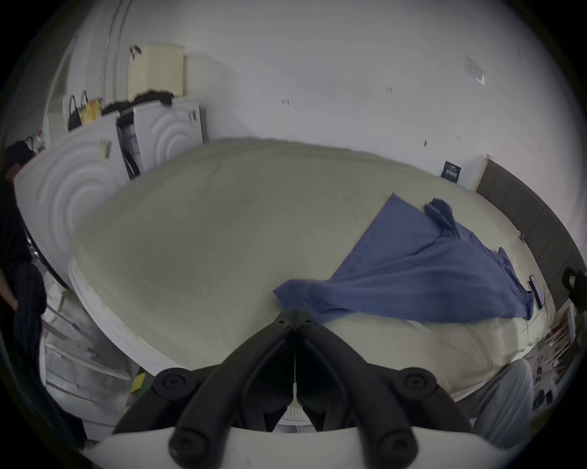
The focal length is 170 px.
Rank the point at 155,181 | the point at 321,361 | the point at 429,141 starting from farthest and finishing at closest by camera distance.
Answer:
the point at 429,141
the point at 155,181
the point at 321,361

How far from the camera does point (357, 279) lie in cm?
22.2

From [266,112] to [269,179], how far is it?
34.28 inches

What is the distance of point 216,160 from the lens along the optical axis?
50.6 cm

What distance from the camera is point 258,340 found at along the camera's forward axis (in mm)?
73

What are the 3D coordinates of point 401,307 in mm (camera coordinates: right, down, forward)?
(145, 98, 192)

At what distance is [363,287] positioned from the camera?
21.1 centimetres

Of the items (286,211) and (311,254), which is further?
(286,211)

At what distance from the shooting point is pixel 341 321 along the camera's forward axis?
0.588 feet

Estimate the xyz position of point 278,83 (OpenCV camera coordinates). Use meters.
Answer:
(-0.094, -0.957, 0.815)

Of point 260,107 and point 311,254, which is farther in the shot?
point 260,107

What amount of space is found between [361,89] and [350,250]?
1.08m

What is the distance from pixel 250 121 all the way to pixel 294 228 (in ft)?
3.62

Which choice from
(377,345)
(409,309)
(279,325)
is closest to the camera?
(279,325)

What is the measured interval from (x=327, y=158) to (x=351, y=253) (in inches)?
18.24

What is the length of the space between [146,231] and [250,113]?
1096mm

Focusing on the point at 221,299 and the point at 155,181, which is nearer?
the point at 221,299

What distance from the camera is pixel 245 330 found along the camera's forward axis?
16.3cm

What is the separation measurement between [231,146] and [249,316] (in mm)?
685

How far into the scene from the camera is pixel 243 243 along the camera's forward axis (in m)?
0.26

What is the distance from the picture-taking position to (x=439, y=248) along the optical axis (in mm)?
264

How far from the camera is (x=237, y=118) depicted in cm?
100.8

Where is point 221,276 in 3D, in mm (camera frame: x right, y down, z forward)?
(-95, 54, 210)
